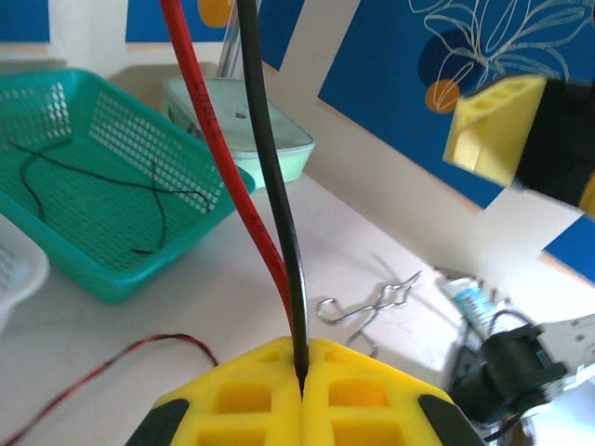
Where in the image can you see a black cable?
[265, 139]

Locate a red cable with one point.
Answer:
(218, 139)

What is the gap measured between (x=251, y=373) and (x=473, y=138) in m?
0.151

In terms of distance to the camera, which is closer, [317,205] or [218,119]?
[218,119]

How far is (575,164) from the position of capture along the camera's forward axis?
7.45 inches

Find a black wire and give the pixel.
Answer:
(112, 179)

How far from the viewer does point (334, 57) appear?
2.444 ft

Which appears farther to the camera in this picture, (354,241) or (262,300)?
(354,241)

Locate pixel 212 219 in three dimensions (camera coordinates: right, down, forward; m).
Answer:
(-0.102, -0.003, 0.436)

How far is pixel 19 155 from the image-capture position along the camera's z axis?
518 millimetres

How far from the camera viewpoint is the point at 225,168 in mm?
92

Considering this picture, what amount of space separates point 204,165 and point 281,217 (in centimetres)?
48.8

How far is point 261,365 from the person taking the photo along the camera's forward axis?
0.254ft

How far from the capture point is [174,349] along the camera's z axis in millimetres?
412

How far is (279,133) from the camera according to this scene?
2.257 feet

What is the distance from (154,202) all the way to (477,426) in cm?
54.9

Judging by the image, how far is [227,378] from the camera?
2.84 inches

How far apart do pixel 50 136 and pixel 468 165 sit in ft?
2.010

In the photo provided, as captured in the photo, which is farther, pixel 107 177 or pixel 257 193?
pixel 257 193

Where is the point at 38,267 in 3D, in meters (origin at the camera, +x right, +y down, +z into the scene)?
(-0.223, 0.038, 0.311)
